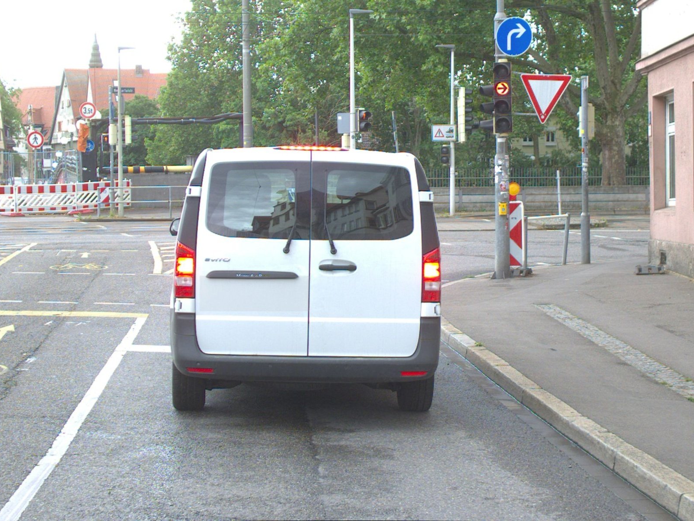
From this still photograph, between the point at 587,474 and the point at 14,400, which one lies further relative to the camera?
the point at 14,400

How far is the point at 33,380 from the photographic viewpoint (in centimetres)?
1235

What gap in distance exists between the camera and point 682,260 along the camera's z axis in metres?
23.1

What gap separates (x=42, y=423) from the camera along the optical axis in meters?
10.3

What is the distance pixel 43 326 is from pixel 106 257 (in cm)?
1117

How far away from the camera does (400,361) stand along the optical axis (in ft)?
32.1

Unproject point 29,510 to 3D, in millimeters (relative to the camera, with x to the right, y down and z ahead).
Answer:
(-1587, 1240, 7423)

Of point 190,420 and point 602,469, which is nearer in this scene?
point 602,469

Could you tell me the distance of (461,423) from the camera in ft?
34.2

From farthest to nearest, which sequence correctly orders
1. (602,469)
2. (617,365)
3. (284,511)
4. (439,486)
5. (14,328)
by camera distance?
(14,328) → (617,365) → (602,469) → (439,486) → (284,511)

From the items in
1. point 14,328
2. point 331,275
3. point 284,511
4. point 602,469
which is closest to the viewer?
point 284,511

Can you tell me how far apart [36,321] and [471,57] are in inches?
1584

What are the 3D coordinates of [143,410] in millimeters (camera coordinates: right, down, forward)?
(-1497, 1092, 10948)

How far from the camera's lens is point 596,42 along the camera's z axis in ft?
196

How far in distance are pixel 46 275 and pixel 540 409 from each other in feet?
45.4

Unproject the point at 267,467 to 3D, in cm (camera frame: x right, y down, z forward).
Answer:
(-47, 121, 875)

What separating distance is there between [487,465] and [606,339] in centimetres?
661

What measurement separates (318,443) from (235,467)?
0.93m

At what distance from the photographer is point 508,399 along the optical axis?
38.3 feet

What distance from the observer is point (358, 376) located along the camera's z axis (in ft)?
31.7

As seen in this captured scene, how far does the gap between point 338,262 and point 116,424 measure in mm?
1987

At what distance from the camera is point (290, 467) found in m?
8.94

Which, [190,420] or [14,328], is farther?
[14,328]
